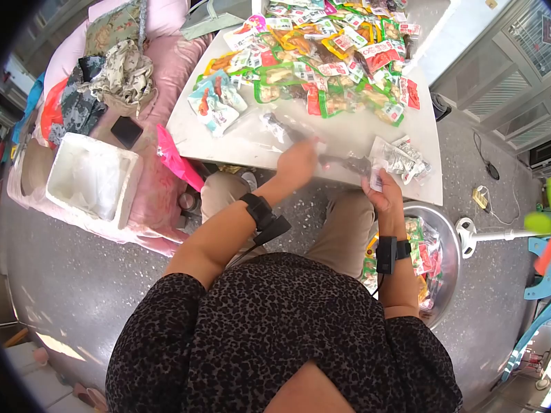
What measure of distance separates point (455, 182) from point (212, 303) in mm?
1450

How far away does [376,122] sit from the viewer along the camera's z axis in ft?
1.601

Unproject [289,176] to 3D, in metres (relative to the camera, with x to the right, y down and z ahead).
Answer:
(0.026, -0.054, 0.380)

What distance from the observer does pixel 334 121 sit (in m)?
0.490

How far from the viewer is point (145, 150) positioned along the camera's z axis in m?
0.517

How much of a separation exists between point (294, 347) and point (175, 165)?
0.463 m

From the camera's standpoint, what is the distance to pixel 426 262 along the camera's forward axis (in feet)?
2.606

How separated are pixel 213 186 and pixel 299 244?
1.765 ft

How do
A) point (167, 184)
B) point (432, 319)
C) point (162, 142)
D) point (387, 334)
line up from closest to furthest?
1. point (387, 334)
2. point (162, 142)
3. point (167, 184)
4. point (432, 319)

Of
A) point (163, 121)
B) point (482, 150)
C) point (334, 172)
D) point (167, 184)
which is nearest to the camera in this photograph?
point (334, 172)

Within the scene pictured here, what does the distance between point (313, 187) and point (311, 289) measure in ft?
2.393

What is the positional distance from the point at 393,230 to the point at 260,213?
0.258m

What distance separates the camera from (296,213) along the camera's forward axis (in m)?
0.923

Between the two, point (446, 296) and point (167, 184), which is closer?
point (167, 184)

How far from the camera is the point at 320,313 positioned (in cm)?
21.3

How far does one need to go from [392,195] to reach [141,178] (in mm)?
638

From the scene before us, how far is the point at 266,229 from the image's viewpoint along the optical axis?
0.369 m

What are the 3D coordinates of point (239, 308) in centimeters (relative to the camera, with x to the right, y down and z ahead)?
(-3.9, 10.6, 20.0)

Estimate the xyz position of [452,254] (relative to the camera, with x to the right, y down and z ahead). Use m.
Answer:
(0.932, 0.258, 0.807)

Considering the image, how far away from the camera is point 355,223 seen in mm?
474

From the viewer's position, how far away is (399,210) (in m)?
0.366

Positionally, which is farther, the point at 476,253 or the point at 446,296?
the point at 476,253

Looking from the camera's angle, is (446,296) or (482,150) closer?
(446,296)
